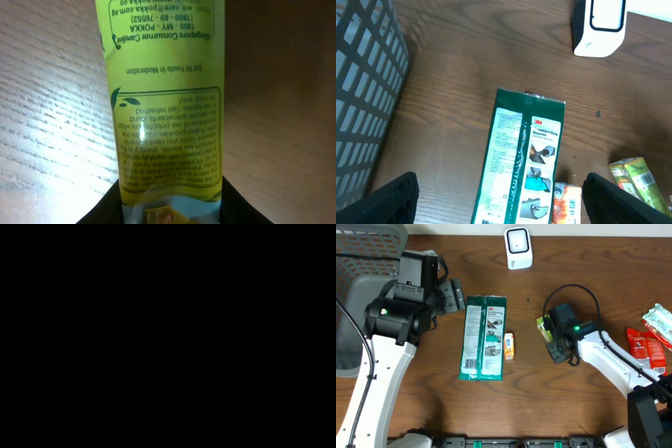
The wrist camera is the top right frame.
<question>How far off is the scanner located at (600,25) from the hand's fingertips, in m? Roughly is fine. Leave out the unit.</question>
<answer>0.41</answer>
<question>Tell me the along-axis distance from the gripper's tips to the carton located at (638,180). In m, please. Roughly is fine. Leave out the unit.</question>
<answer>0.18</answer>
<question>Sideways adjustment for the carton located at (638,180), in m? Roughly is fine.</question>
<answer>right: 0.24</answer>
